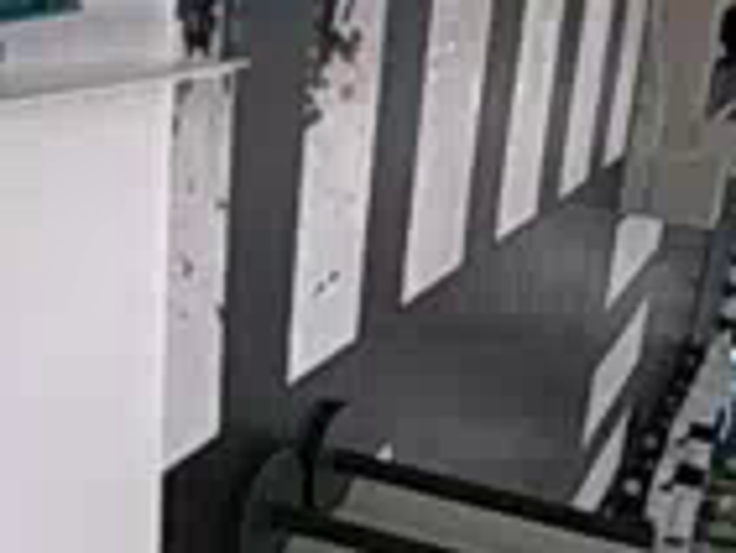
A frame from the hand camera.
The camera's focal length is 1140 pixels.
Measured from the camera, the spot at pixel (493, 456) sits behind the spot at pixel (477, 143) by 1.18 m.
